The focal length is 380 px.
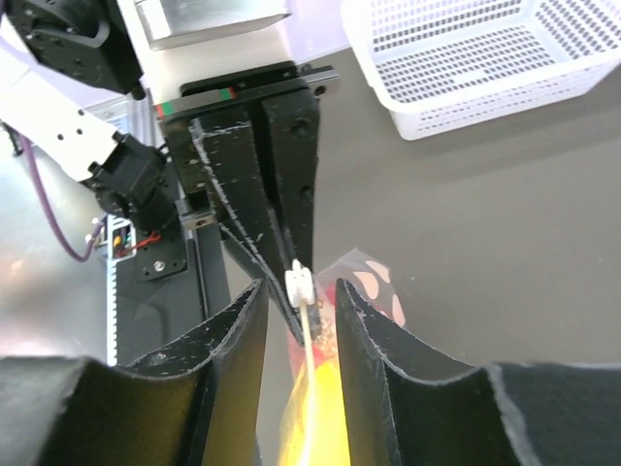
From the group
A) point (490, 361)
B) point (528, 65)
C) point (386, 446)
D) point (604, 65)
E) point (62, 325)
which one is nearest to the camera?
point (386, 446)

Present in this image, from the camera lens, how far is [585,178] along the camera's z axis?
48.6cm

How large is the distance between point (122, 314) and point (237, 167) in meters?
0.43

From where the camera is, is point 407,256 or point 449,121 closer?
point 407,256

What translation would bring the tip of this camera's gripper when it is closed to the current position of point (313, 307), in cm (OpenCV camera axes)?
(0.5, 1.4, 3.3)

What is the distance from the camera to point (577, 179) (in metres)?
0.49

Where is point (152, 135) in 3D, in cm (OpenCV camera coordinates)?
(-27.2, -17.4, 65.4)

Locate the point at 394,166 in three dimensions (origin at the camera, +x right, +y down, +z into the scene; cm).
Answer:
(12.0, -10.0, 54.3)

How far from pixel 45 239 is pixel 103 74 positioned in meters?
0.47

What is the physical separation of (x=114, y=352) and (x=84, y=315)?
81 mm

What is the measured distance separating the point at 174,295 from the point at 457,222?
1.249 ft

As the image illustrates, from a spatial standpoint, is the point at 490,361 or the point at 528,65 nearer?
the point at 490,361

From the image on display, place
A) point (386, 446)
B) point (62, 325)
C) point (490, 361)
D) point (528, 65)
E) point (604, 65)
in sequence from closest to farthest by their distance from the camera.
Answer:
1. point (386, 446)
2. point (490, 361)
3. point (604, 65)
4. point (62, 325)
5. point (528, 65)

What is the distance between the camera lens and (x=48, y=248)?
57.9 cm

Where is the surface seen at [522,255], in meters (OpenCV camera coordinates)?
(0.255, 0.024, 0.453)

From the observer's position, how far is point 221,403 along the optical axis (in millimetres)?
66

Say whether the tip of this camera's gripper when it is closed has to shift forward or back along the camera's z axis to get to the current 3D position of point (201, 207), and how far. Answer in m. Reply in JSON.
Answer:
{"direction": "forward", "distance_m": 0.071}

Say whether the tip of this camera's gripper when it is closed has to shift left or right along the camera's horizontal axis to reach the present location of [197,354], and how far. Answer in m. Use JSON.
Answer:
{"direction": "left", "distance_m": 0.019}

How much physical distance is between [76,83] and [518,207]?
751 millimetres

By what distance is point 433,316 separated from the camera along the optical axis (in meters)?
0.44

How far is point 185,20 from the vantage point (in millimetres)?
105

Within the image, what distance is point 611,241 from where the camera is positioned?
1.454 ft

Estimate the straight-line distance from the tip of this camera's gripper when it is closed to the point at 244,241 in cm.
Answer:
6.4

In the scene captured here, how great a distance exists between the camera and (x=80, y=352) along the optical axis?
1.592ft

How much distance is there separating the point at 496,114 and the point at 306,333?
50.1 cm

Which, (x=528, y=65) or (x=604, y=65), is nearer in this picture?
(x=604, y=65)

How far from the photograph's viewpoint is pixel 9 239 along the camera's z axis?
0.60 meters
